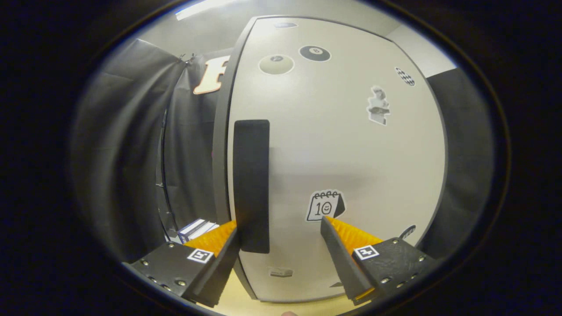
Q1. Where in the image can you see a white cabinet door?
A1. [342, 145]

Q2. The spot at [311, 96] is how far from the camera in centimetres? A rough figure will do. Write numbers in words.
A2. fourteen centimetres

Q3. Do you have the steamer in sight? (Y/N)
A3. N

